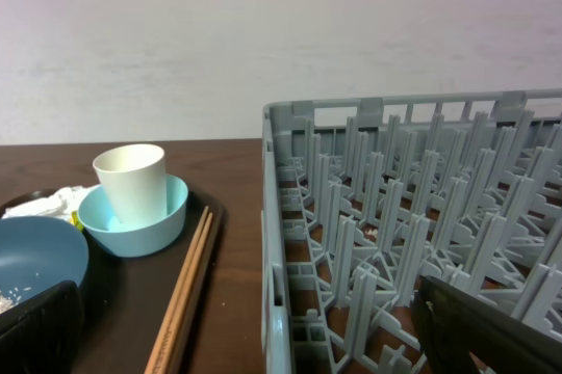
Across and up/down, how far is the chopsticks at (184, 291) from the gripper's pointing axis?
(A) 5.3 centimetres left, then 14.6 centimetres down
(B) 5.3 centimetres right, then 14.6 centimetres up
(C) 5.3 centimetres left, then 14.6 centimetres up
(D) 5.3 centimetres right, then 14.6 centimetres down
(A) 5.3 centimetres left, then 14.6 centimetres down
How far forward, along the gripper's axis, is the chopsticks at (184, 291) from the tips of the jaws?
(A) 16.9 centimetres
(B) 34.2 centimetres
(A) 16.9 centimetres
